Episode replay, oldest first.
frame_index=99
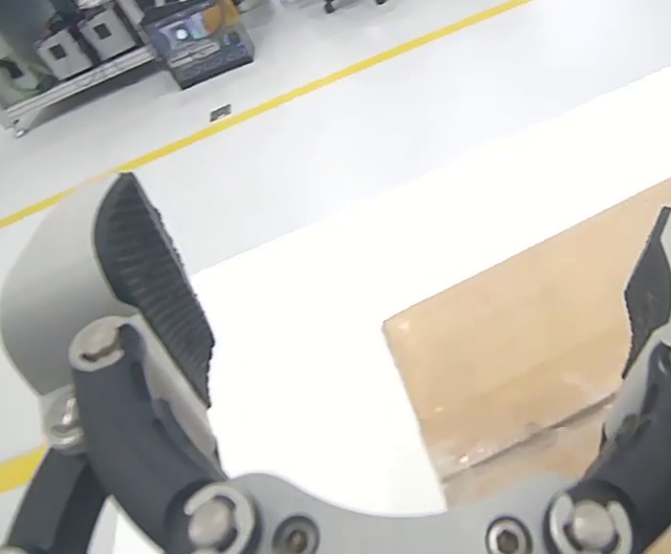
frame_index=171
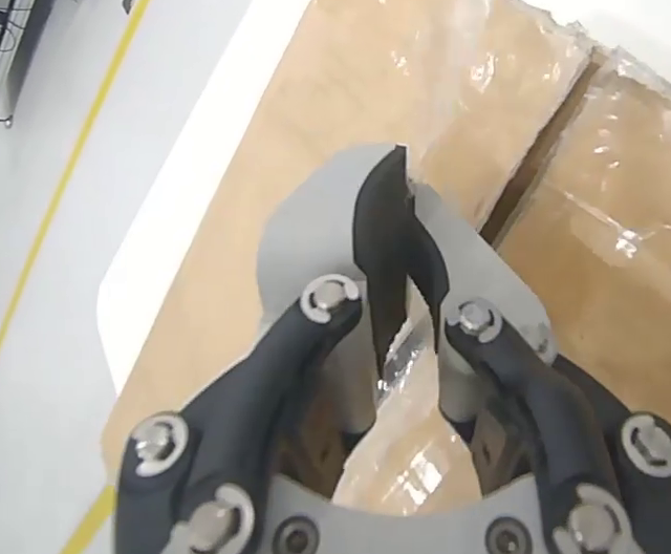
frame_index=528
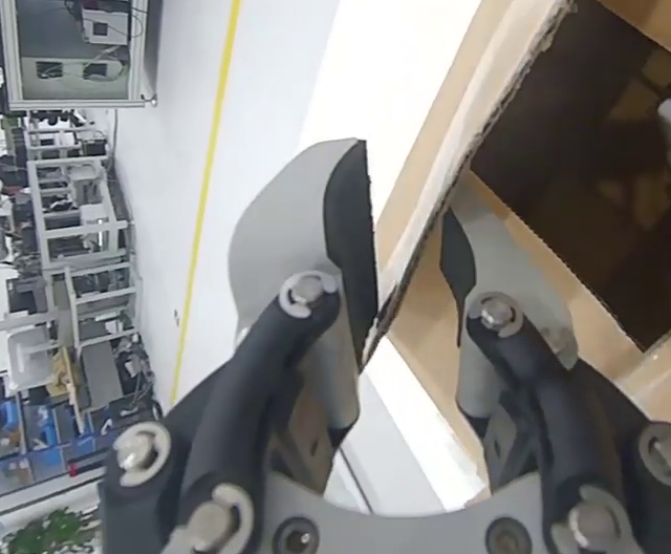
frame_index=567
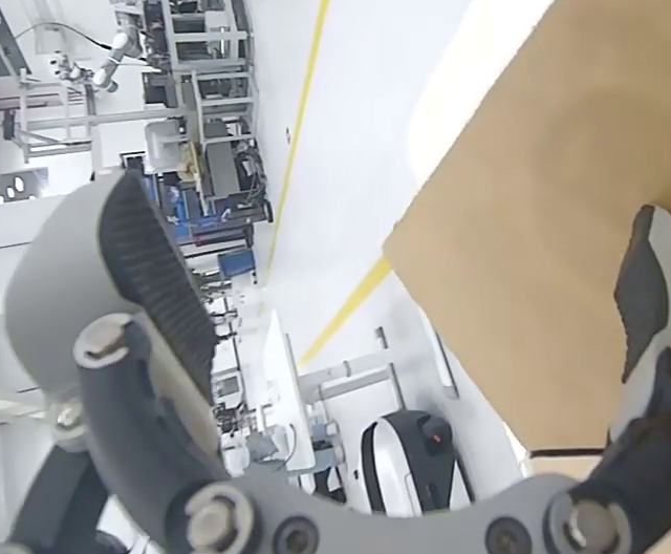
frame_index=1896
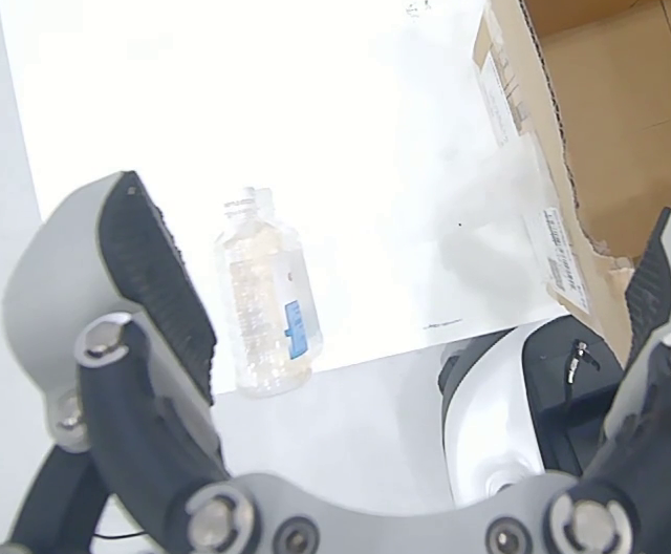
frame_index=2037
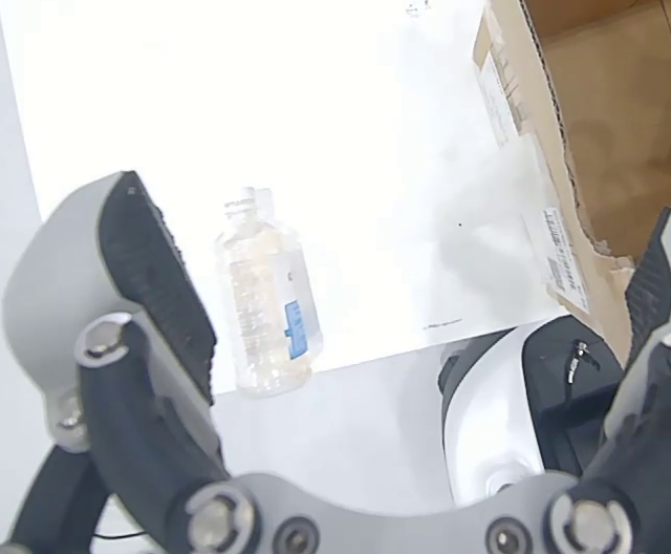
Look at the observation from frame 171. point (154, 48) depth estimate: 2.015 metres.
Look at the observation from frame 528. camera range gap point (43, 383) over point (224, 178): 2.753 metres.
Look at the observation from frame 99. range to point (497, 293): 0.331 metres.
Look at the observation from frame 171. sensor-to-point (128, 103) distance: 2.170 metres.
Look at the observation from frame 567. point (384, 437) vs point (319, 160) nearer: Point (384, 437).
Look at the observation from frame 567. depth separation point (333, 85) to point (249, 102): 2.325 metres.
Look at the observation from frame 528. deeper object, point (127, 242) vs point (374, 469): Point (127, 242).
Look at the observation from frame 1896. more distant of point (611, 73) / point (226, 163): Point (226, 163).
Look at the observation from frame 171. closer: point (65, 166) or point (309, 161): Point (309, 161).
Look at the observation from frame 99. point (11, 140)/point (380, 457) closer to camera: Point (380, 457).
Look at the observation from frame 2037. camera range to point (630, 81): 0.405 metres.
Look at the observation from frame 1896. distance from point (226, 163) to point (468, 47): 0.256 metres.
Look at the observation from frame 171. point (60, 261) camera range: 2.651 metres.
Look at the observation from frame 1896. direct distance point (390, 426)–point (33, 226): 0.926 metres.
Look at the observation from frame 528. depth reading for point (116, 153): 4.975 metres.
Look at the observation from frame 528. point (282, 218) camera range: 0.103 metres.
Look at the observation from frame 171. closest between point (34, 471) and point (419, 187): Point (419, 187).
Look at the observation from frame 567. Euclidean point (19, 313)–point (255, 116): 5.413 metres.
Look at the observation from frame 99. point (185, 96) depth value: 2.822 metres.
